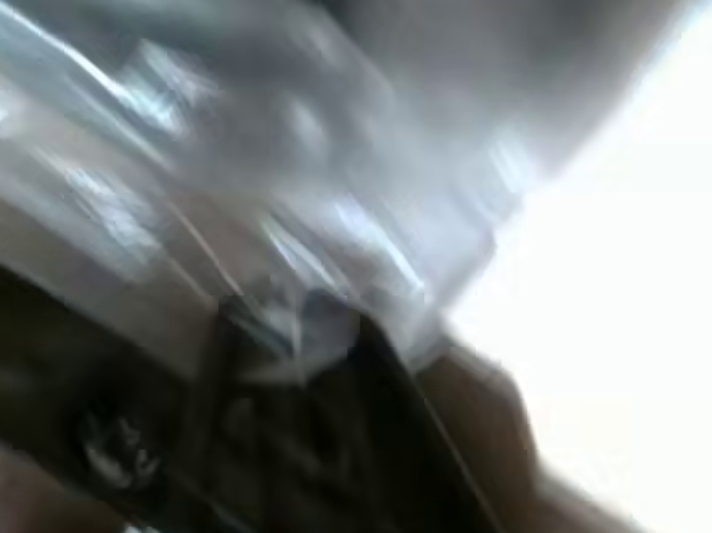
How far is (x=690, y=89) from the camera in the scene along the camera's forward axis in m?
0.512

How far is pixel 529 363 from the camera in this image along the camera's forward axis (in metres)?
0.627

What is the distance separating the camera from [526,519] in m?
0.700

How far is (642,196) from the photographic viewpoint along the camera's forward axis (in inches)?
21.55

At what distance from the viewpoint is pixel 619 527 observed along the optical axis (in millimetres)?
680

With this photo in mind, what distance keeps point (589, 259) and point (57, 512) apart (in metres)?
0.313

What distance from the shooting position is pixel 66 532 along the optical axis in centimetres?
42.8

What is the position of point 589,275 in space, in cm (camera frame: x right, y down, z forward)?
(12.2, 0.6, 58.3)

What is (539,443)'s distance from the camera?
0.658m

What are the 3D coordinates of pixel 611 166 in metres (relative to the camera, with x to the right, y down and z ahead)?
(0.124, -0.049, 0.542)

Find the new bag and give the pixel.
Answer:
[89,56]

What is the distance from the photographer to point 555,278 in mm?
589

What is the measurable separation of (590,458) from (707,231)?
6.86 inches
